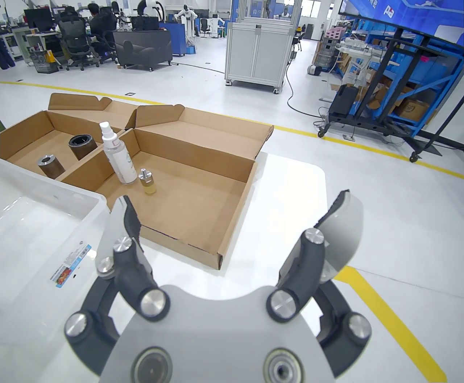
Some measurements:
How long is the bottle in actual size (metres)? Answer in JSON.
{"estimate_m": 0.137}
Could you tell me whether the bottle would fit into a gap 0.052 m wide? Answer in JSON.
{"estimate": true}
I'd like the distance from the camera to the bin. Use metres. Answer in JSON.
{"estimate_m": 0.324}
